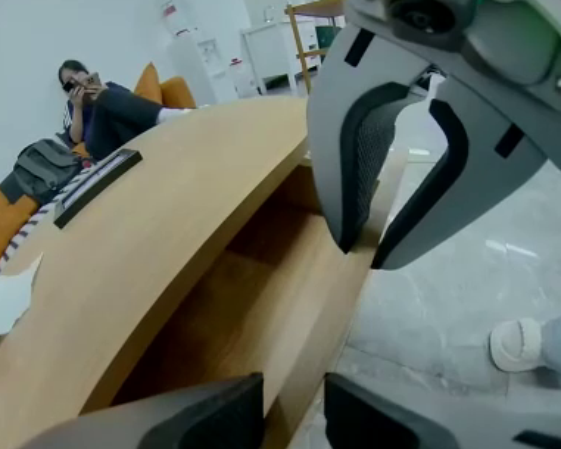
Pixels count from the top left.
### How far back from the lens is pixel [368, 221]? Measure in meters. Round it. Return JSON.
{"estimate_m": 0.13}

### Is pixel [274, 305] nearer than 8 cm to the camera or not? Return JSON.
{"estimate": false}

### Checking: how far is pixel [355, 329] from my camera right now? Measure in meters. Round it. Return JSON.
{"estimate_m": 0.47}

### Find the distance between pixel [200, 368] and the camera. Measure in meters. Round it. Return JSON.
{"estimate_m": 0.14}

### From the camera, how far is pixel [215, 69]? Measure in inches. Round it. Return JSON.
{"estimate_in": 66}

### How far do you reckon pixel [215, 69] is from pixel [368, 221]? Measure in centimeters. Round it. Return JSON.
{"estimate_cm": 211}

